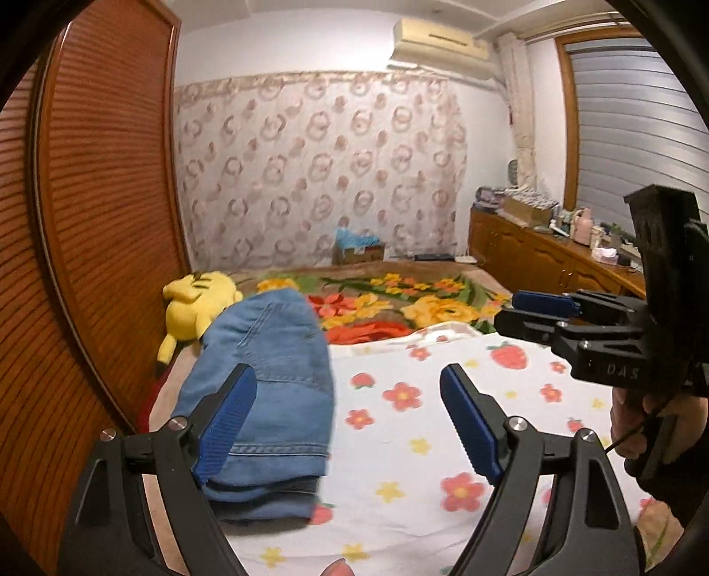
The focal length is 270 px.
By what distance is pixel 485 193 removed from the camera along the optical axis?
193.5 cm

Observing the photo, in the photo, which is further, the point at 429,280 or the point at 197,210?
the point at 197,210

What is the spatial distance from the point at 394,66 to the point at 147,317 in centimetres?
224.7

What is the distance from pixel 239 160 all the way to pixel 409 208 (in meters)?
1.332

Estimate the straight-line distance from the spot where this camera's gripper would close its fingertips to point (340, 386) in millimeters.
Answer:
274

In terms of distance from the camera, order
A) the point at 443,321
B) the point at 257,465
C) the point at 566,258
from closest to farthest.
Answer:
1. the point at 257,465
2. the point at 443,321
3. the point at 566,258

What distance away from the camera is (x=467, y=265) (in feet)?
5.159

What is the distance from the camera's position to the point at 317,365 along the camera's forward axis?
307 millimetres

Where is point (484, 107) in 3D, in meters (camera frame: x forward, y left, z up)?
(1.718, -1.125, 1.614)

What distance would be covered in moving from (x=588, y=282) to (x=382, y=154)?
1.628 metres

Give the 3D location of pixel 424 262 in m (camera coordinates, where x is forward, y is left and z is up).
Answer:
(1.571, -0.432, 0.211)

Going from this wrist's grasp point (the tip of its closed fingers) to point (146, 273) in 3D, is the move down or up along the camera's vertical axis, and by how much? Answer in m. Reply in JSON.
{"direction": "up", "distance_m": 0.118}

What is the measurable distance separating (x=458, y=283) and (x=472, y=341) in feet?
2.952

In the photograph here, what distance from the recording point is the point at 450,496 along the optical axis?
8.85 inches

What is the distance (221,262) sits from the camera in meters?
1.998

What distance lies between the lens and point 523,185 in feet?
5.653

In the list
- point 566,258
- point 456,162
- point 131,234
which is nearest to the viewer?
point 131,234

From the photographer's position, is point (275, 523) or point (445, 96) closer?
point (275, 523)

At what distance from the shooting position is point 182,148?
156.3 cm

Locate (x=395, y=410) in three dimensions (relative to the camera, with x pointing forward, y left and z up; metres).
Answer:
(0.344, -0.059, -0.150)

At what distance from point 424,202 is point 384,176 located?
1.229 ft

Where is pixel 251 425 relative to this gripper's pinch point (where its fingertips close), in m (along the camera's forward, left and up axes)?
(0.090, 0.090, -0.080)

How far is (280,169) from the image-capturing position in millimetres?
1786

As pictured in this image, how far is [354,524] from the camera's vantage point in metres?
0.204

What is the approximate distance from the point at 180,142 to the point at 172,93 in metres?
0.966

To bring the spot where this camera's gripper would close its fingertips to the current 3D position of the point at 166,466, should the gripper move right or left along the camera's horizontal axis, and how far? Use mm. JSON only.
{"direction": "left", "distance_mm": 51}

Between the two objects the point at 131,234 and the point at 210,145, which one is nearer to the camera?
the point at 131,234
